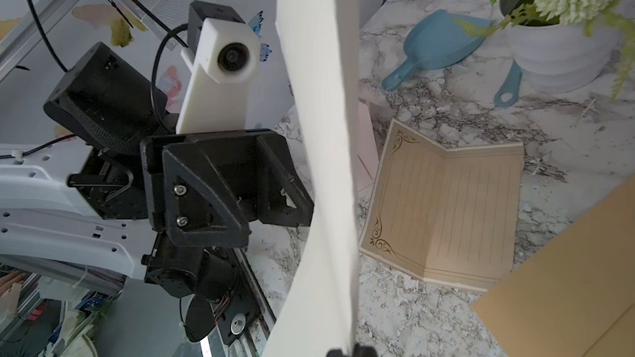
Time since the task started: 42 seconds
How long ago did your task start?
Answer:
The task started 42 seconds ago.
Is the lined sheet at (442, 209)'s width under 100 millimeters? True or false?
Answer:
false
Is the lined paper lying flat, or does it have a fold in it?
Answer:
It has a fold in it.
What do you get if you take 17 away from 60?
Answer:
43
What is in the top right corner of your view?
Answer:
It is a white pot holding pale flowers and greenery.
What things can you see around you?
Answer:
I can see a robot arm with a camera, a white strip, a lined paper card, a brown envelope, a blue scoop and a white pot with flowers on a marbled surface.
